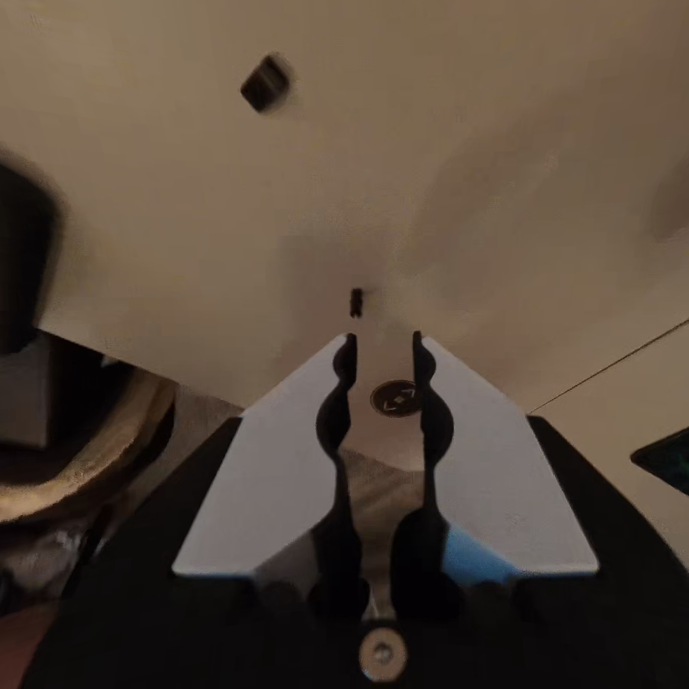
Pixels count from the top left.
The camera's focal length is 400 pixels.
The estimated depth of the spot at pixel (591,51) from the camera is 12.1 cm.
The estimated depth of the tiny black pin located at (355,302) from the camera is 18.3 cm.
The estimated depth of the spot at pixel (380,435) from the camera is 26.4 cm.
The estimated depth of the spot at pixel (362,391) from the camera is 23.5 cm.
The estimated depth of the spot at pixel (255,362) from the camera is 22.2 cm.
The estimated depth of the spot at pixel (448,256) from the camera is 17.1 cm.
Seen from the camera, of the spot at pixel (435,141) and the spot at pixel (90,254) the further one is the spot at pixel (90,254).
Straight-line distance, the tiny black pin located at (355,302) to the spot at pixel (362,391): 7.0 cm.
